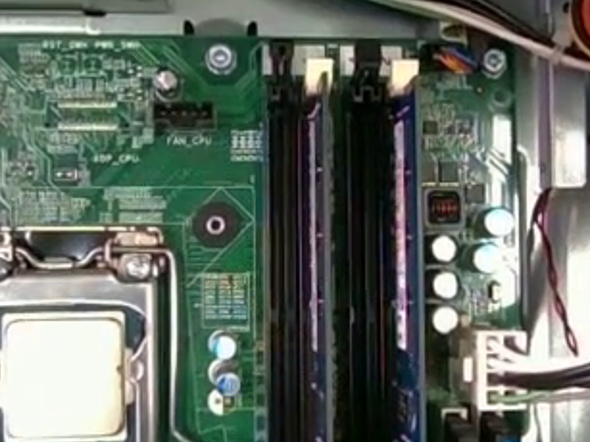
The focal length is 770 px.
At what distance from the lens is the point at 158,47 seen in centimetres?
20.0

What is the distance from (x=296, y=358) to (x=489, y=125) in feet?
0.264

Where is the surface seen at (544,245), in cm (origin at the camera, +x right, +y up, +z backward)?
(6.8, -0.7, -20.9)

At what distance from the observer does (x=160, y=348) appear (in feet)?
0.631

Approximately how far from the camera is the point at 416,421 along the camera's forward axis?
0.175 m

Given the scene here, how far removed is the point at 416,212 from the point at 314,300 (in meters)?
0.035

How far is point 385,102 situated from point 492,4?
0.040 meters

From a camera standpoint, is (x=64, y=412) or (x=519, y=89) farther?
(x=519, y=89)

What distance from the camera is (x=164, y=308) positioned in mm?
194

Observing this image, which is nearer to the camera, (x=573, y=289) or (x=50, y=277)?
(x=50, y=277)

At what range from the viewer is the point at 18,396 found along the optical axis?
18.6 cm

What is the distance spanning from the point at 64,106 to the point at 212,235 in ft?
0.167

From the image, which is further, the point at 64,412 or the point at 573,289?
the point at 573,289

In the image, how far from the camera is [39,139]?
19.6cm

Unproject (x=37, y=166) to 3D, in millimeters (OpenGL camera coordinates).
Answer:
(-66, 14, -196)

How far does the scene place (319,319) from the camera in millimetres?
193

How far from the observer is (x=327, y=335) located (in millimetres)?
191

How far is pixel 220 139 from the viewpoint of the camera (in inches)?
7.86

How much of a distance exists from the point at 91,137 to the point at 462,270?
0.102m

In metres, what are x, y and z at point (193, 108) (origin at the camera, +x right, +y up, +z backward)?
(-0.026, 0.029, -0.198)

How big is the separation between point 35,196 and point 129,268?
0.101 feet
